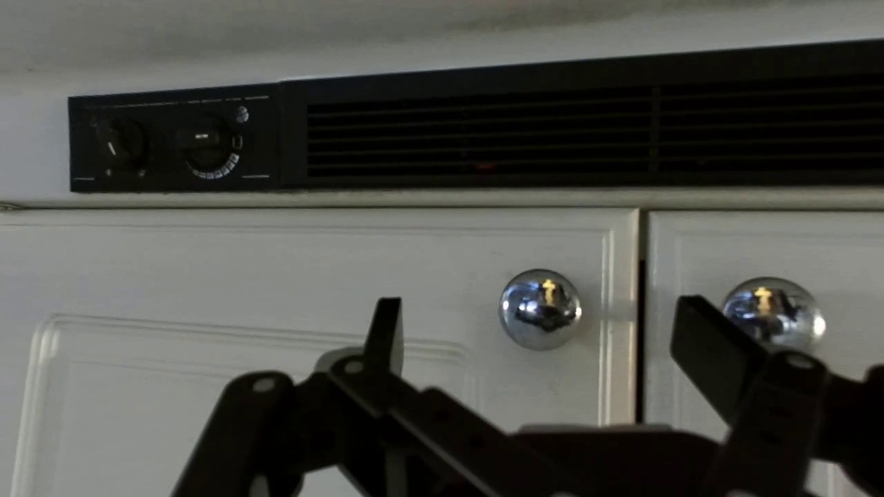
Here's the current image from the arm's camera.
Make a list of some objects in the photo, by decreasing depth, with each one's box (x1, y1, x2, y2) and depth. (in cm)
white cabinet door: [0, 208, 637, 497]; 27.0 cm
black heater vent panel: [307, 86, 653, 177]; 20.3 cm
silver round knob: [499, 269, 582, 351]; 19.7 cm
white cabinet door: [646, 212, 884, 497]; 19.1 cm
black heater vent panel: [657, 75, 884, 174]; 18.1 cm
silver round knob: [722, 277, 826, 351]; 17.8 cm

